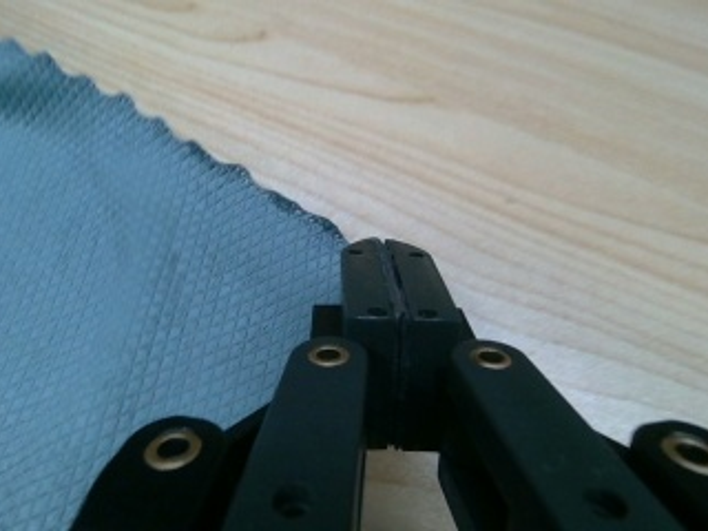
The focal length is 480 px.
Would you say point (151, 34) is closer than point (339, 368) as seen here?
No

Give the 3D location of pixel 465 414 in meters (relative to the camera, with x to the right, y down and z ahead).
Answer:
(0.015, 0.020, 0.066)

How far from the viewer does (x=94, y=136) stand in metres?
0.14

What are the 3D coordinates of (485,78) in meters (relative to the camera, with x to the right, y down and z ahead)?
(0.043, -0.061, 0.157)

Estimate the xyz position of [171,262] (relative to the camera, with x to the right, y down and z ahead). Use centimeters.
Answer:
(-4.7, -0.1, 12.2)

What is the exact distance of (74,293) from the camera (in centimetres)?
11.9

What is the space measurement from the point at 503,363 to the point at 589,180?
87 mm

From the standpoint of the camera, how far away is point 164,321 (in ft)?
0.38

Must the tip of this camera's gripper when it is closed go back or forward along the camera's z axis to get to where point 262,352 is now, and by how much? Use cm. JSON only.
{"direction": "back", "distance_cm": 1.8}

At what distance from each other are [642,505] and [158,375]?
0.314 ft

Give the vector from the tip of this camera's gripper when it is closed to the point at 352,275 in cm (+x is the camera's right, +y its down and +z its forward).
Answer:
(-0.6, -0.5, -2.4)

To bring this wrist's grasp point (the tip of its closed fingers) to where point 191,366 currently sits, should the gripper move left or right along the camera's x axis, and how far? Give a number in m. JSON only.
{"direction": "left", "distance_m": 0.041}

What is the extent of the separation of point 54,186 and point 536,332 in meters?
0.14

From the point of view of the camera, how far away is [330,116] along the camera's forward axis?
149 millimetres

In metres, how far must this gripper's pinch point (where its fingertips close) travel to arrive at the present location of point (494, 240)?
0.04

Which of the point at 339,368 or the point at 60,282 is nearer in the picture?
the point at 339,368

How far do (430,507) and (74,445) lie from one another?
0.08 meters

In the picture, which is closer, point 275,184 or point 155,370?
point 155,370

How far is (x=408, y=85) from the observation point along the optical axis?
0.15 metres

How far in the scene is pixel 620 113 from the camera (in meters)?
0.15

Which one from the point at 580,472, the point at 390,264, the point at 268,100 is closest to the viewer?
the point at 580,472

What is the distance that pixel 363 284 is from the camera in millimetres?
86

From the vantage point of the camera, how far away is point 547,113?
14.9cm

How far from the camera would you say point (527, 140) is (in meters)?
0.14

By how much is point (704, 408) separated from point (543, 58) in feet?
0.38

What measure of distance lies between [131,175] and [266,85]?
0.05 m

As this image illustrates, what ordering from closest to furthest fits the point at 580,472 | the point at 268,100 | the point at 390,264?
the point at 580,472, the point at 390,264, the point at 268,100
